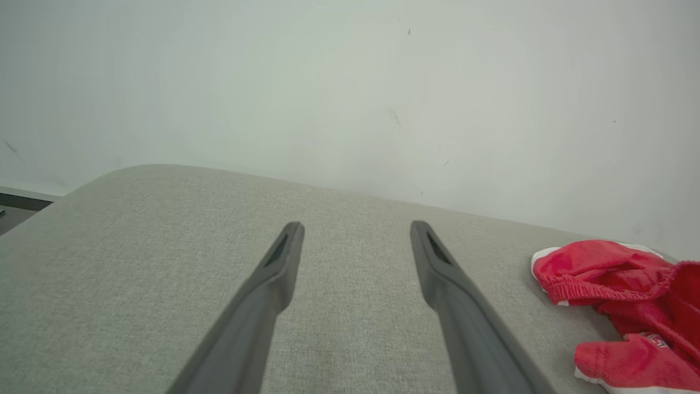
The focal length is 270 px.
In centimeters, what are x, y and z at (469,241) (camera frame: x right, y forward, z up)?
(14.6, 32.4, -6.0)

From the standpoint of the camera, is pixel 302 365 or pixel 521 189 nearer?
pixel 302 365

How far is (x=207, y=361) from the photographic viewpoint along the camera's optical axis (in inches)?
2.14

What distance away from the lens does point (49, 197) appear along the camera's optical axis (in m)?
0.630

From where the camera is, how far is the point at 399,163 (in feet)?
2.100

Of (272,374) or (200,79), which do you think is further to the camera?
(200,79)

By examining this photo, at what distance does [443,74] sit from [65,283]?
2.036ft

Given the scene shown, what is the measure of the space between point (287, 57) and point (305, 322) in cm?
48.9

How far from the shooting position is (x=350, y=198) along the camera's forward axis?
0.361 metres

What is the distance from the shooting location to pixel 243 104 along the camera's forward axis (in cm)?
55.3

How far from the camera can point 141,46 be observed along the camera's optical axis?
0.488 metres

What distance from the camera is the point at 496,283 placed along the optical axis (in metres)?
0.260

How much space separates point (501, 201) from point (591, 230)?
1.134 feet

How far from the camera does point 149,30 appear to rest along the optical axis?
47.6 cm

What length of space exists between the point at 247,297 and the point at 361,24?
549 millimetres

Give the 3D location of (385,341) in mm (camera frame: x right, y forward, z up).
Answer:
(26, 185, -104)

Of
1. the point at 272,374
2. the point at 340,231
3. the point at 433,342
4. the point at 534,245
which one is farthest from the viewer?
the point at 534,245

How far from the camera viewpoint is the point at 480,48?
0.530 meters

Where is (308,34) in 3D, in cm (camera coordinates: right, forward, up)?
(-7.5, 49.9, 29.6)

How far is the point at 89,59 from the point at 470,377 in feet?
2.448

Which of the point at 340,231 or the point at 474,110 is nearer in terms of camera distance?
the point at 340,231

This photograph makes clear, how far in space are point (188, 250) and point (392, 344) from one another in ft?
0.589

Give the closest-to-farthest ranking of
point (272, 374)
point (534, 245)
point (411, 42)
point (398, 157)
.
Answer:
point (272, 374) → point (534, 245) → point (411, 42) → point (398, 157)
